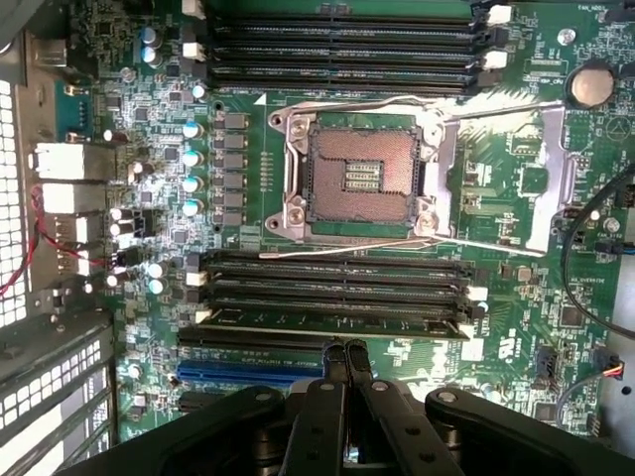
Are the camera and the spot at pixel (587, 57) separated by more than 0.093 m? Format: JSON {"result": true}
